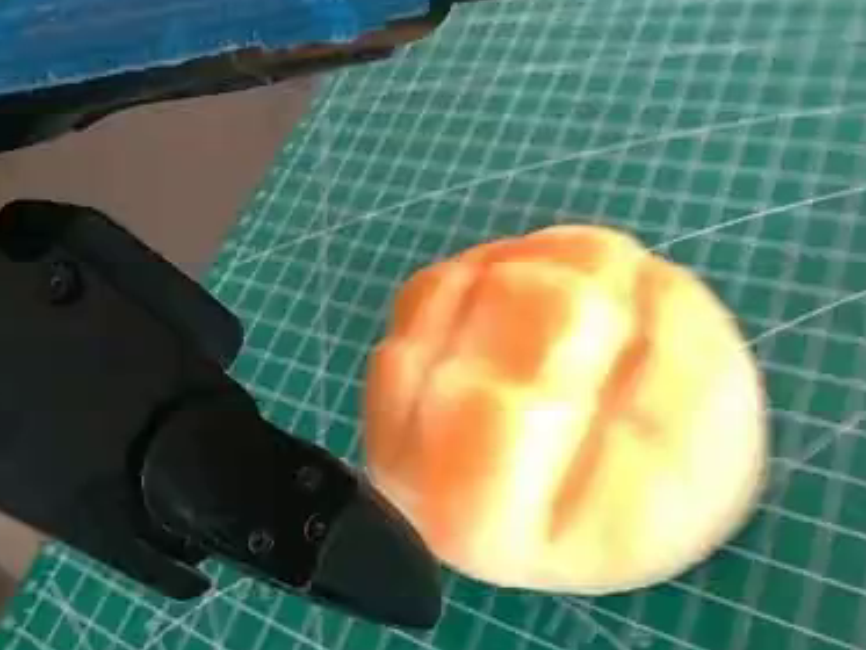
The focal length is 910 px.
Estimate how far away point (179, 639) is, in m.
0.21
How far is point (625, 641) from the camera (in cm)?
17.3
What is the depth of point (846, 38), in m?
0.23
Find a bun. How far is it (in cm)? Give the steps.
Pixel: (567, 409)
Edge pixels: (363, 410), (767, 410)
Span in pixels = 767 - 363 = 404 px
Real span ≈ 7.5 cm
Distance from the camera = focal length · real span / span in pixels = 910 · 7.5 / 404 = 16.9 cm
